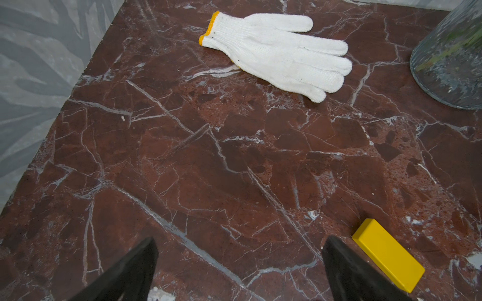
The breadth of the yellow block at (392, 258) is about 31 millimeters.
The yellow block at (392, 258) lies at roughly 170 millimeters from the camera.
